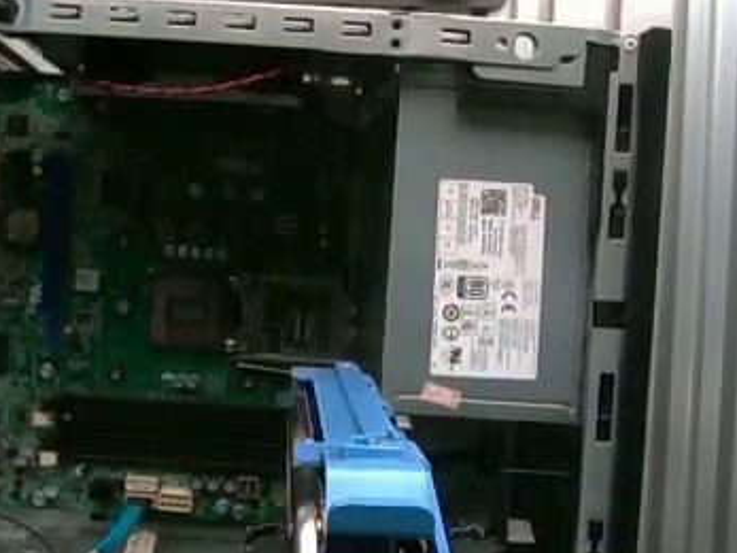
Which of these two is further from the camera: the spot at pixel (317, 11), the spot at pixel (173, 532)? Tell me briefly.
The farther one is the spot at pixel (173, 532).
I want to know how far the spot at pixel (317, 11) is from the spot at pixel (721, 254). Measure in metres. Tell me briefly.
Straight line: 0.311 m.
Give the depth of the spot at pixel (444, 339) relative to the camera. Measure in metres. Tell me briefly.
I'd say 0.339 m.
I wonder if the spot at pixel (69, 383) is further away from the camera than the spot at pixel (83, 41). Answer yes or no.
yes
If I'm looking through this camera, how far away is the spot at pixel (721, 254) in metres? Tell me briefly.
The camera is 0.512 m from the spot at pixel (721, 254).
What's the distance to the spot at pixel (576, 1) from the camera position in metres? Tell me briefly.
0.502 m.
